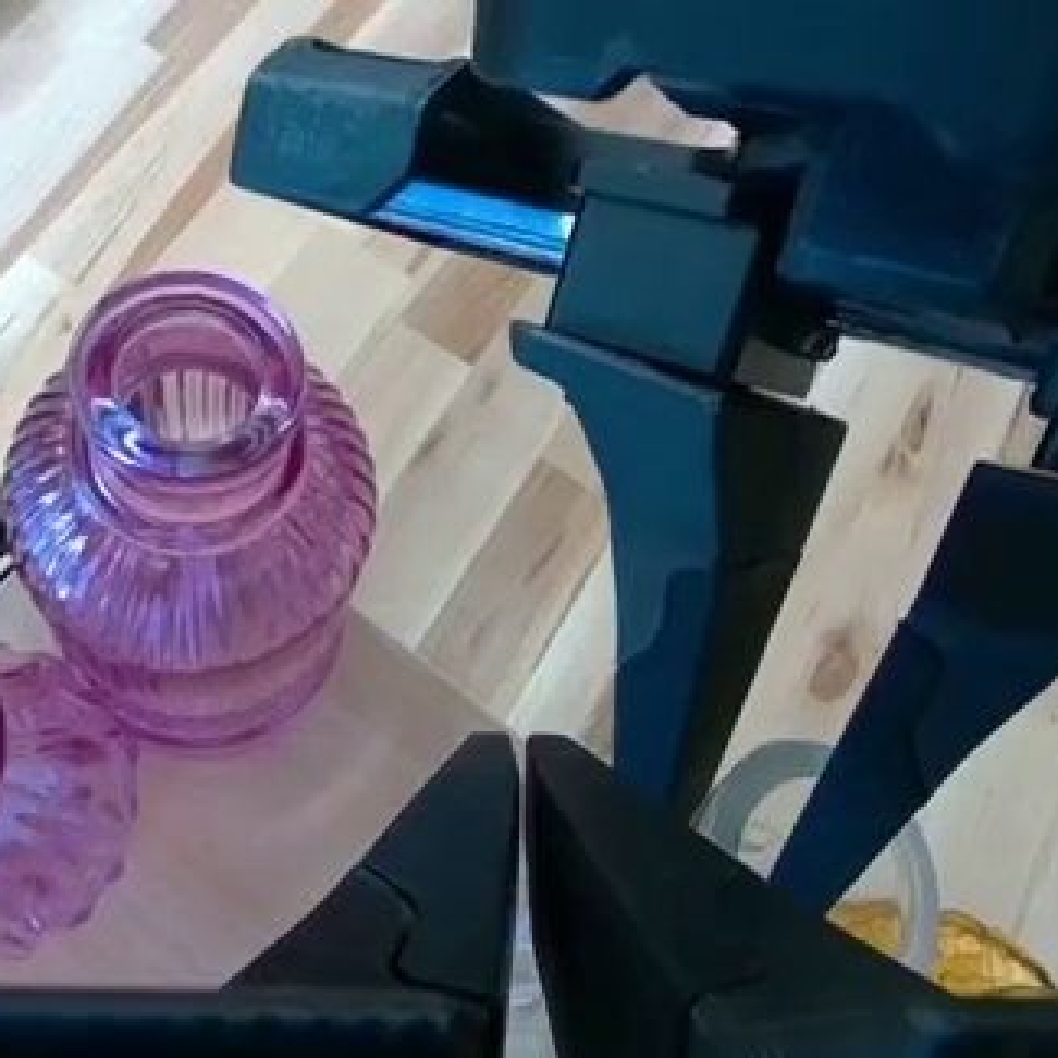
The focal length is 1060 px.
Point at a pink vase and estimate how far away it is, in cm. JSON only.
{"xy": [191, 488], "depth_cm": 14.2}
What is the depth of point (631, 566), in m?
0.136
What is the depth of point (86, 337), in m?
0.136
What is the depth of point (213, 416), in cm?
14.0
